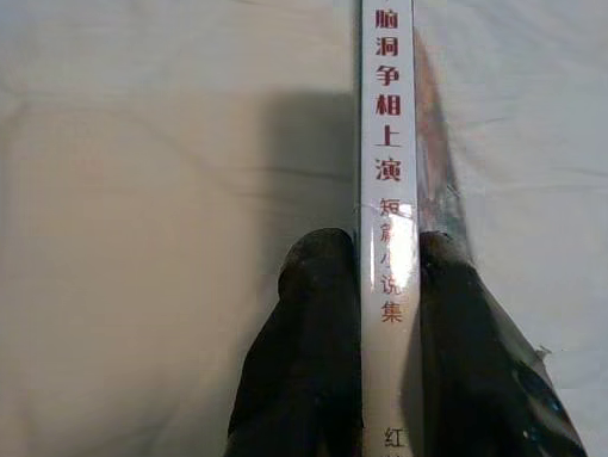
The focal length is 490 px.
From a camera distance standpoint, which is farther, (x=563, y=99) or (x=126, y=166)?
(x=563, y=99)

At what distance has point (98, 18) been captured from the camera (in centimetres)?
22.6

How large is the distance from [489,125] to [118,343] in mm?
203

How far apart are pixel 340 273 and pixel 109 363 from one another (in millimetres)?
110

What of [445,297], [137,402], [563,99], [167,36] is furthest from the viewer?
[563,99]

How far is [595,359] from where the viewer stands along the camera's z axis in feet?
0.672

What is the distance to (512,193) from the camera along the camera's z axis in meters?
0.234

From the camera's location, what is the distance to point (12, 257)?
16.9cm

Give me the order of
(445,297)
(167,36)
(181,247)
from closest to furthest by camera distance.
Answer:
(445,297) < (181,247) < (167,36)

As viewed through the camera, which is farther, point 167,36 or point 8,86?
point 167,36

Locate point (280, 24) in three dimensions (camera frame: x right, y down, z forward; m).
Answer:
(-0.012, -0.105, 0.250)

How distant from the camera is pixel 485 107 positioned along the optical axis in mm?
257

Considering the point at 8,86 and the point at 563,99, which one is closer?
the point at 8,86

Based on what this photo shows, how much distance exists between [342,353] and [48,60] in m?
0.201

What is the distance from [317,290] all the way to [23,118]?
167 millimetres

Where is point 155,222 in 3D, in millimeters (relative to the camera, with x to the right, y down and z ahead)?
(-55, -2, 186)

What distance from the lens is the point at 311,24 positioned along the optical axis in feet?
0.837

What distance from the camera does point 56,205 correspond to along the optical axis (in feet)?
0.590

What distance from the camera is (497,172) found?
0.237 m

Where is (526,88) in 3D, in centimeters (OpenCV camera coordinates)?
(12.9, -8.1, 27.1)

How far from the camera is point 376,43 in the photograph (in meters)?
0.097

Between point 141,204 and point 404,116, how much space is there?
12.7cm

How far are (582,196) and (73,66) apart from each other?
250mm
